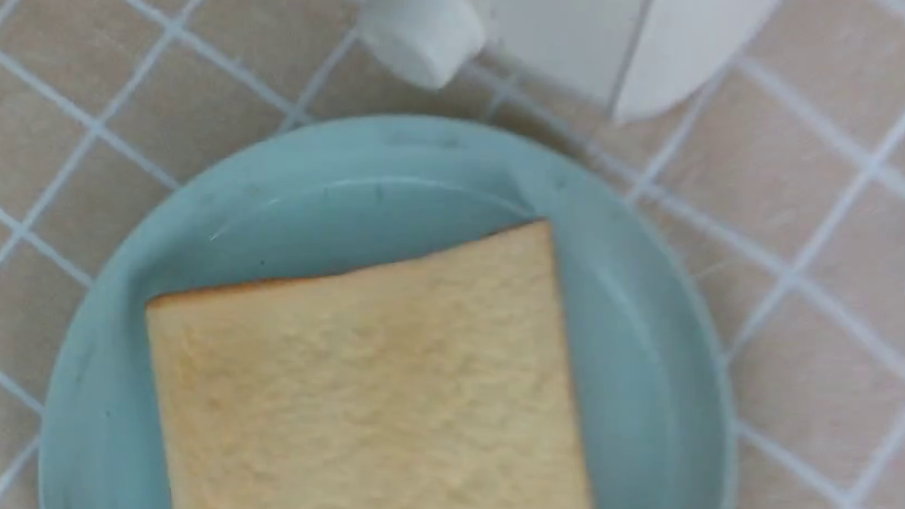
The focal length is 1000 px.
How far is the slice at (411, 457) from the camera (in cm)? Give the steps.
Actual size ≈ 10.3 cm
Opposite edges: (170, 483), (579, 439)
Size in pixels = sqrt((579 - 170)^2 + (483 - 439)^2) = 411 px
Distance from the camera = focal length * actual size / size in pixels = 1000 * 10.3 / 411 = 25.1 cm
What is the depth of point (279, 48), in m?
0.303
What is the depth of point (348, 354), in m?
0.253
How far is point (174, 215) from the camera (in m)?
0.292
